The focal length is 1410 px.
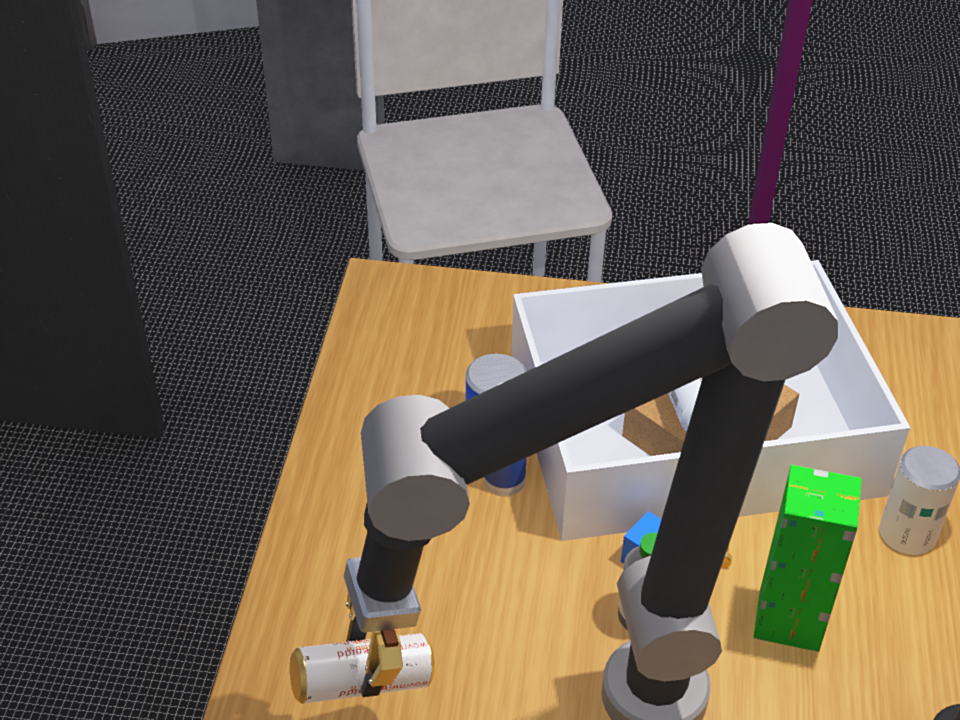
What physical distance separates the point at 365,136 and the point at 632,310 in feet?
4.041

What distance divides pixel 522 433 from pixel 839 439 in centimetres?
58.8

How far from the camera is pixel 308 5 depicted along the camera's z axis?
3269 millimetres

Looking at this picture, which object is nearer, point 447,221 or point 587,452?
point 587,452

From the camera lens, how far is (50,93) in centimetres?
233.7

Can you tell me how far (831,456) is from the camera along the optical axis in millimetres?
1619

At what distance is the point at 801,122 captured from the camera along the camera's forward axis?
3759 millimetres

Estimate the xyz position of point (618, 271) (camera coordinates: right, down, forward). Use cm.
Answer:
(32.4, -20.7, 331.0)

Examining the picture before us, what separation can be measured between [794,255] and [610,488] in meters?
0.552

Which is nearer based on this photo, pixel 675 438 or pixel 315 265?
pixel 675 438

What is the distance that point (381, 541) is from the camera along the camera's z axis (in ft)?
4.024

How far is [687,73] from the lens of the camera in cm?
392.4

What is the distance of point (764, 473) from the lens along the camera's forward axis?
1.619m

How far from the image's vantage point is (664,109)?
3795 mm

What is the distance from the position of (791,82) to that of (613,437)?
4.938ft

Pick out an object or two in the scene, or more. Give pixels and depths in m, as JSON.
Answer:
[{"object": "can", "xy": [919, 500], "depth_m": 1.561}]

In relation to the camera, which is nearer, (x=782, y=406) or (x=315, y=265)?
(x=782, y=406)

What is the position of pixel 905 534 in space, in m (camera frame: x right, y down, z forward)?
(0.482, 0.198, 1.604)
